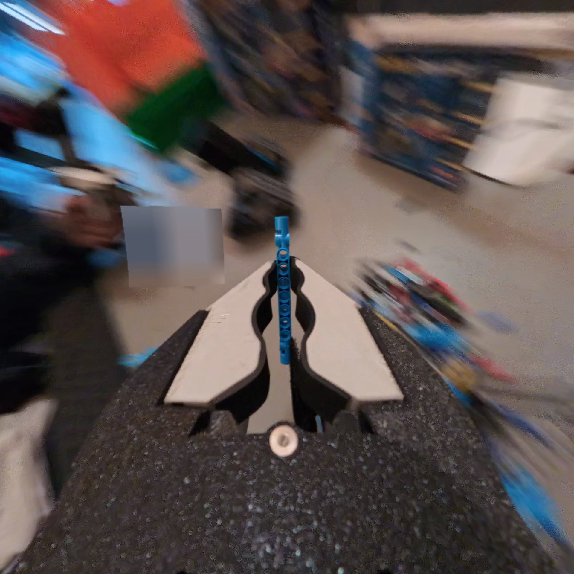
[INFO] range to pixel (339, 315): 3.6 inches
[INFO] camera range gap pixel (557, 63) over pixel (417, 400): 5.5 inches
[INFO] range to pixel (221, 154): 11.8 inches
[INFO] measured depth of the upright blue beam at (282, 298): 5.8 inches
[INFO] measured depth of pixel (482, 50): 8.1 inches
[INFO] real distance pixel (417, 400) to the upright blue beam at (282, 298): 3.7 inches
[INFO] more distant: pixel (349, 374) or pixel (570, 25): pixel (570, 25)
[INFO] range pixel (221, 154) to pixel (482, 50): 10.6 inches
